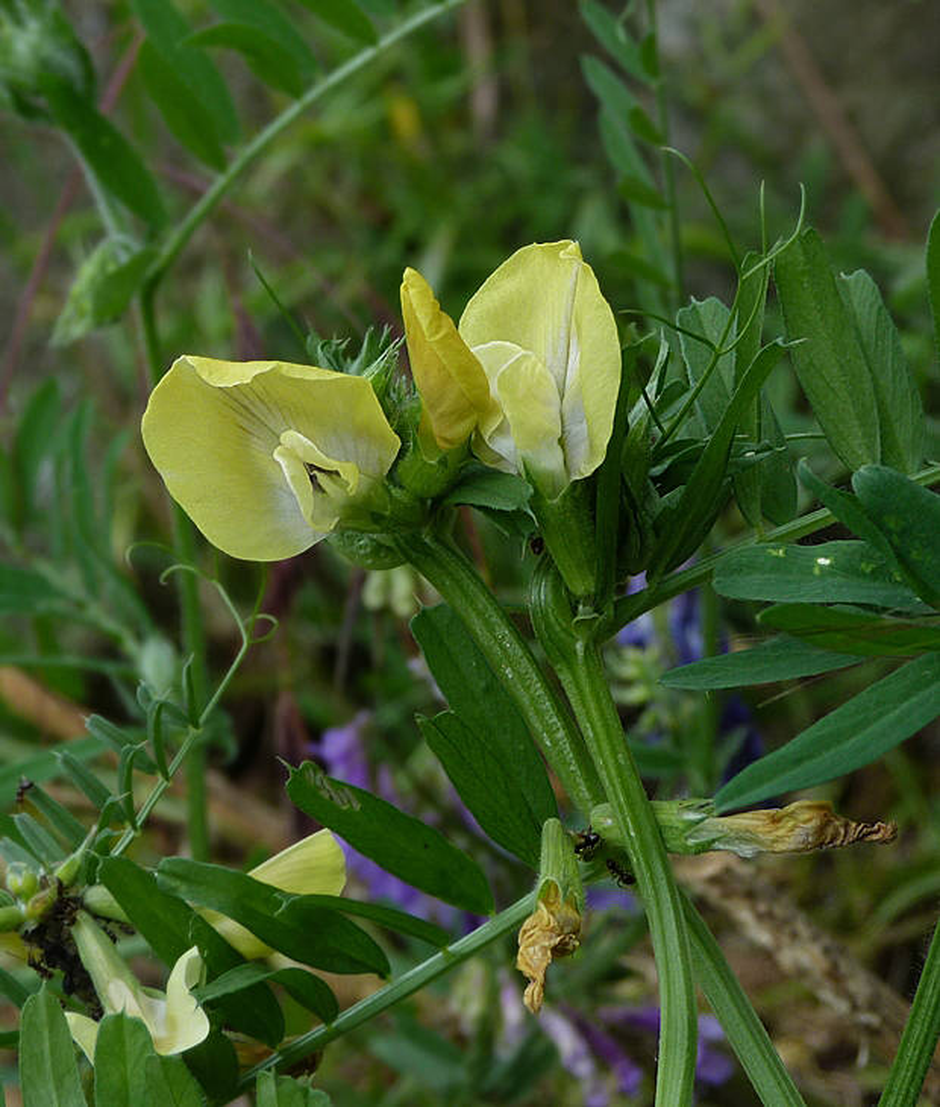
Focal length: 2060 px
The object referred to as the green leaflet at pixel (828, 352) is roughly 21 millimetres long.
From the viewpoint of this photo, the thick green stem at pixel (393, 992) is 190 millimetres away.
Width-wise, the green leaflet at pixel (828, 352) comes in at 6 millimetres.
